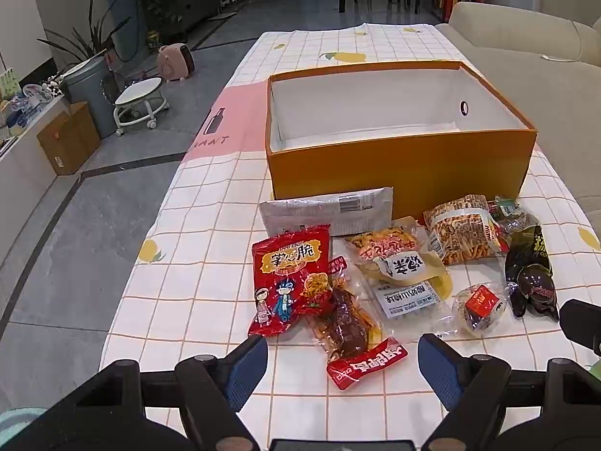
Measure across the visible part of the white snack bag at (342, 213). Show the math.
True span: about 13.4 cm
Edges: (263, 223), (391, 208)
Span in pixels = sqrt((391 - 263)^2 + (223 - 208)^2) = 129 px
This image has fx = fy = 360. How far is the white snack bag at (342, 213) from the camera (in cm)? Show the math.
Distance = focal length * true span / span in pixels = 360 * 13.4 / 129 = 37.4 cm
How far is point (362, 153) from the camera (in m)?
0.331
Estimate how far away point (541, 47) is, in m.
0.884
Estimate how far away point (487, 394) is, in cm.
7.8
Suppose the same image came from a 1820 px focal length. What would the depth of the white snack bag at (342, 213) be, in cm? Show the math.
Distance = focal length * true span / span in pixels = 1820 * 13.4 / 129 = 189.1 cm
